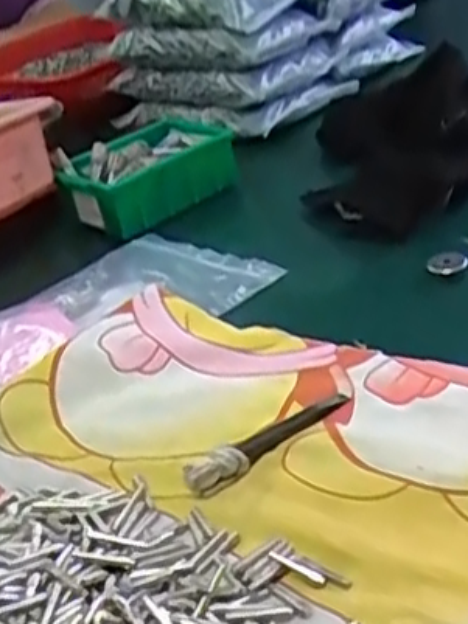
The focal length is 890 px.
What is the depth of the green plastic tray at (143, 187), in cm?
82.6
